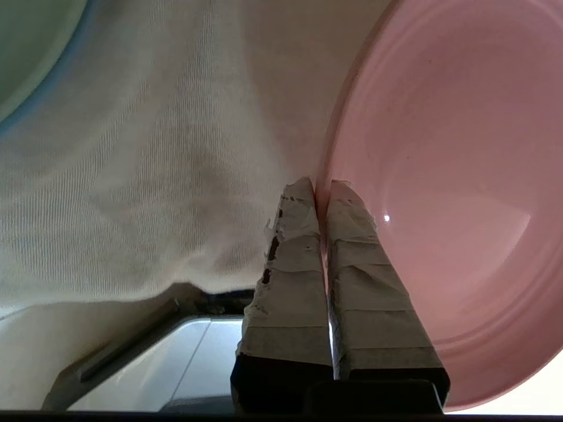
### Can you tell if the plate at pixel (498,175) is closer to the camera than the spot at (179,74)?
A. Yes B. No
B.

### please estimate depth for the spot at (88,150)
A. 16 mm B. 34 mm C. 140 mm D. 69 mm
C.

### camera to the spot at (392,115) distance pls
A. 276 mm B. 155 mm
B.

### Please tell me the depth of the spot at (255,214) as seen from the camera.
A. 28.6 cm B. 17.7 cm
B.

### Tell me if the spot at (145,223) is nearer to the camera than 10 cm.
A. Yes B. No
B.

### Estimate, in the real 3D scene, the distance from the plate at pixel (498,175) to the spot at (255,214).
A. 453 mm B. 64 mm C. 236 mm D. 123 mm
D.

